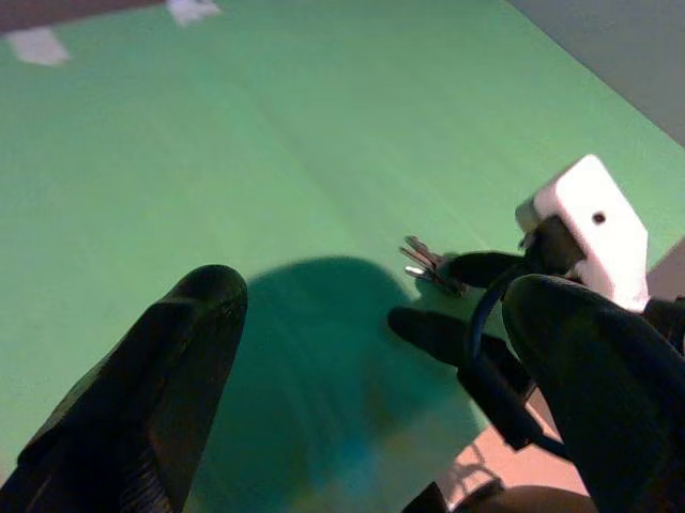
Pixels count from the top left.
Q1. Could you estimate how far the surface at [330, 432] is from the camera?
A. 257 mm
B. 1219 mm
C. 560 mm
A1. A.

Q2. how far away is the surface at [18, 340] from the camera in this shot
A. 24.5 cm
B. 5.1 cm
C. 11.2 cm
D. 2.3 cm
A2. A.

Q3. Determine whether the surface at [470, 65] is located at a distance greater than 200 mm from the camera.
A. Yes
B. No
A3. A.

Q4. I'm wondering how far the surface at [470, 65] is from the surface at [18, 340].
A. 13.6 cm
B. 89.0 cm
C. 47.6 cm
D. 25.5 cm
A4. C.

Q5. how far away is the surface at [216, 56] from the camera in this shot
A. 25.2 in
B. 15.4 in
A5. B.

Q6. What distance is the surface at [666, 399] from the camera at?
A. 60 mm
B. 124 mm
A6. A.

